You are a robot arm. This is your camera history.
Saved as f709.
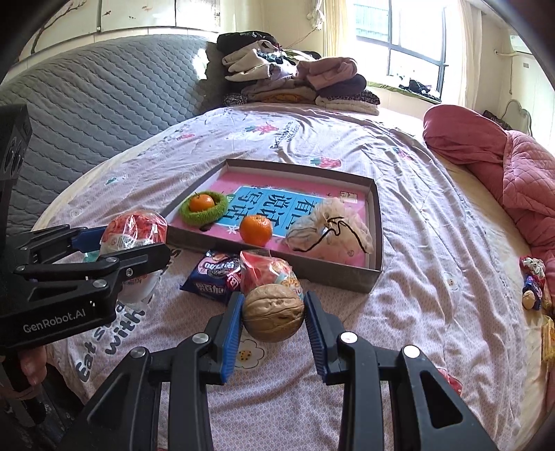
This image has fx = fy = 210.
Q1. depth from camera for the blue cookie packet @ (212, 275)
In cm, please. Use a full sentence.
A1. From the lens, the blue cookie packet @ (212, 275) is about 19.9 centimetres away.

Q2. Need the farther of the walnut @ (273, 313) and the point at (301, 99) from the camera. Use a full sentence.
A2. Between the point at (301, 99) and the walnut @ (273, 313), the one that lies farther from the camera is the point at (301, 99).

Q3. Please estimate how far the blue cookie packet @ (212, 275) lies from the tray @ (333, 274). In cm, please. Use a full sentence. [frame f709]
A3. A straight line from the blue cookie packet @ (212, 275) to the tray @ (333, 274) would be 12.2 centimetres long.

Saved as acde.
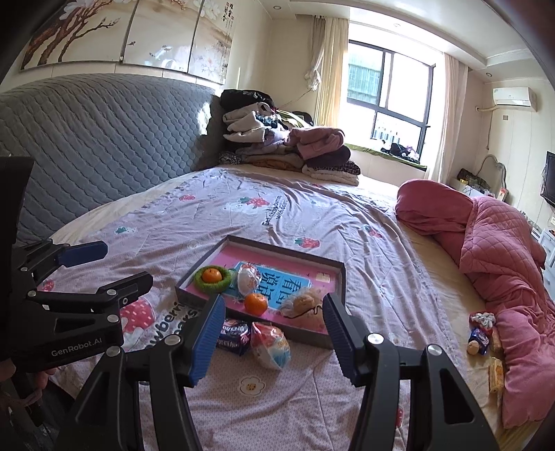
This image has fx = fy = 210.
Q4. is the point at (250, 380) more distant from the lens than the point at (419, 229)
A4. No.

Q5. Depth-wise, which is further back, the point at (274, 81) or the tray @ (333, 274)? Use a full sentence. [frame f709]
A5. Of the point at (274, 81) and the tray @ (333, 274), the more distant from the viewpoint is the point at (274, 81).

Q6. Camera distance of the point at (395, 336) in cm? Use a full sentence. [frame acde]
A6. Measured from the camera, the point at (395, 336) is 32.4 centimetres away.

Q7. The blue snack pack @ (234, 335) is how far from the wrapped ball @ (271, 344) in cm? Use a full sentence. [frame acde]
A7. From the wrapped ball @ (271, 344) to the blue snack pack @ (234, 335) it is 5.8 centimetres.

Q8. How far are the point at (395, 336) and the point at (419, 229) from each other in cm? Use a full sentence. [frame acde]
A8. Measured point to point, the point at (395, 336) and the point at (419, 229) are 63.1 centimetres apart.

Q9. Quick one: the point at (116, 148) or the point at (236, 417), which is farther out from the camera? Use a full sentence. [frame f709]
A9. Of the point at (236, 417) and the point at (116, 148), the one farther from the camera is the point at (116, 148).

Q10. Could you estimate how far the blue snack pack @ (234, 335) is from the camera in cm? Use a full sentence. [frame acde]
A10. The camera's distance to the blue snack pack @ (234, 335) comes out to 28.2 centimetres.

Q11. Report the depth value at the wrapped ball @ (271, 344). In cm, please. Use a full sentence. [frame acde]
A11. The depth of the wrapped ball @ (271, 344) is 25.9 centimetres.

